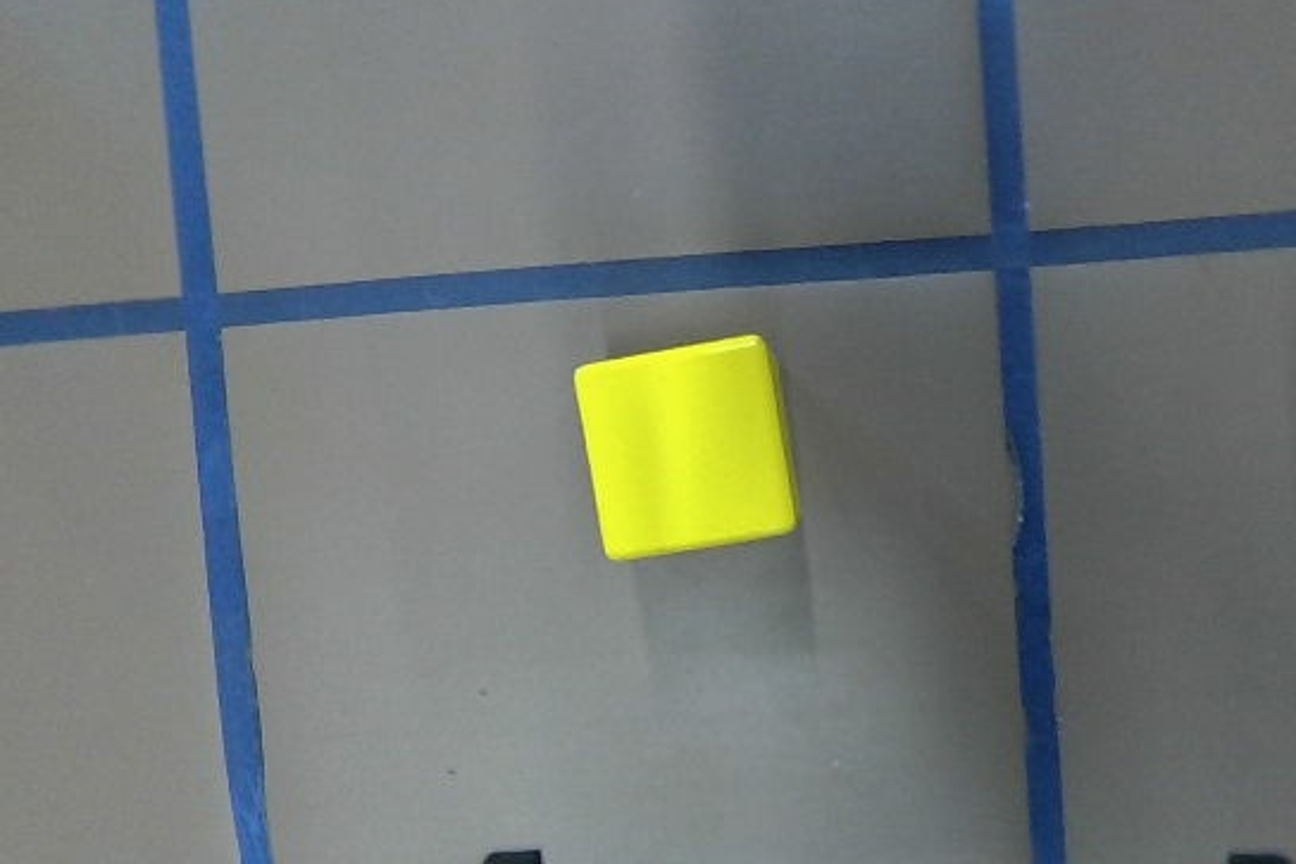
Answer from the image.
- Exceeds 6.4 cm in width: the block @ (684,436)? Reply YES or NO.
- NO
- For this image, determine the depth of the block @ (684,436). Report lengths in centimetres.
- 27.4 cm
